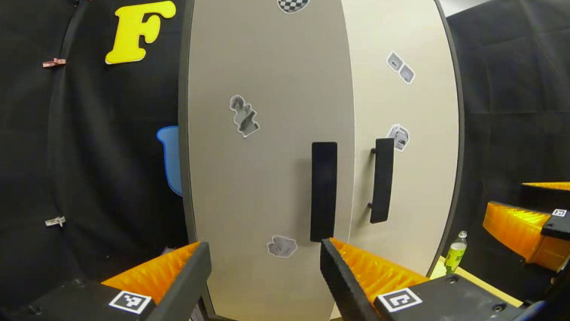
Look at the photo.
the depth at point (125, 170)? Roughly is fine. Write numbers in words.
Eighty centimetres.
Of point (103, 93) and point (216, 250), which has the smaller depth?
Point (216, 250).
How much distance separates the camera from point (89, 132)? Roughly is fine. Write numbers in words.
Seventy-one centimetres.
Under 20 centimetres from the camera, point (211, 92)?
No.
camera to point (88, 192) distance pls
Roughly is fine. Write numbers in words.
Seventy-three centimetres.
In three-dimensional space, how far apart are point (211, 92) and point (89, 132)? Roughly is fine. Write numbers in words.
Seventy-four centimetres.
